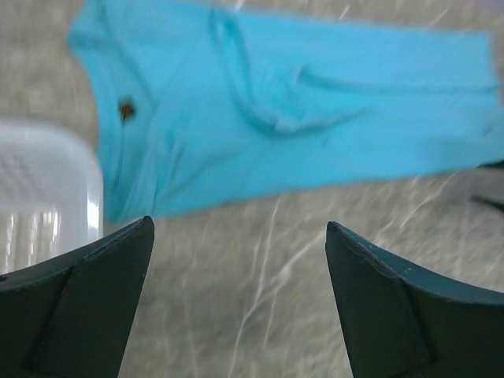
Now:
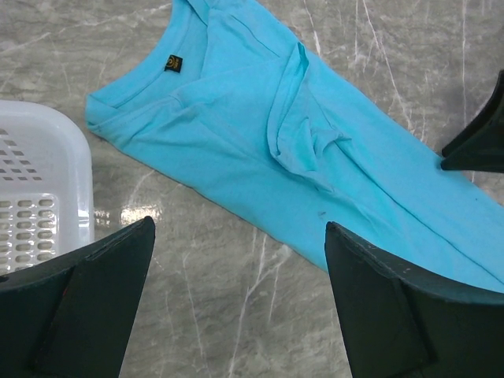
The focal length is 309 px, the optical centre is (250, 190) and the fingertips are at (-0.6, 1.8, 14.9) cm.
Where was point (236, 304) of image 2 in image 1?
[233, 328]
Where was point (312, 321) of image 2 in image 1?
[306, 347]
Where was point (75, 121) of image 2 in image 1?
[85, 139]
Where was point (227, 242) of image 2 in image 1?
[227, 266]
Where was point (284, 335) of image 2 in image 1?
[278, 359]
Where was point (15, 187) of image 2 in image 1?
[16, 200]
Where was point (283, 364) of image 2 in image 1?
out of view
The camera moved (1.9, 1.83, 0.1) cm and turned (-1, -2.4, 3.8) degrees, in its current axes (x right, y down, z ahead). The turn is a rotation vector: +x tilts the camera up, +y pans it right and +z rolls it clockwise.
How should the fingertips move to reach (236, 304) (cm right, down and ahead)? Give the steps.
Same point in image 1: (233, 328)
Lens distortion: small
Corrected for the turn = (233, 328) rotated by (1, 2.4, -3.8) degrees = (255, 322)
Shift in x = 255 - 236 = 19 px
Pixels from centre = 255 - 250 = 5 px
Depth = (focal length * move right - pixels from centre * move ahead) / shift = (309 * 1.9 - 5 * 0.1) / 19 = (587.1 - 0.5) / 19 = 586.6 / 19 = 30.9 cm
Right of the camera = (x - centre x) * depth / focal length = (236 - 250) * 30.9 / 309 = -1.4 cm
Down from the camera = (y - centre y) * depth / focal length = (304 - 190) * 30.9 / 309 = 11.4 cm
From the fingertips = (right, down, depth) - fingertips = (-1.4, 11.4, 30.9) - (-0.6, 1.8, 14.9) = (-0.8, 9.6, 16.0) cm
Would closing now pinch that exact spot? no
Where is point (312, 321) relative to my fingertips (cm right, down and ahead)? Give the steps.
Same point in image 1: (306, 347)
Lens distortion: small
Corrected for the turn = (306, 347) rotated by (1, 2.4, -3.8) degrees = (329, 337)
Shift in x = 329 - 312 = 17 px
Pixels from centre = 329 - 250 = 79 px
Depth = (focal length * move right - pixels from centre * move ahead) / shift = (309 * 1.9 - 79 * 0.1) / 17 = (587.1 - 7.9) / 17 = 579.2 / 17 = 34.1 cm
Right of the camera = (x - centre x) * depth / focal length = (312 - 250) * 34.1 / 309 = 6.8 cm
Down from the camera = (y - centre y) * depth / focal length = (321 - 190) * 34.1 / 309 = 14.5 cm
From the fingertips = (right, down, depth) - fingertips = (6.8, 14.5, 34.1) - (-0.6, 1.8, 14.9) = (7.4, 12.7, 19.2) cm
Would closing now pinch that exact spot? no
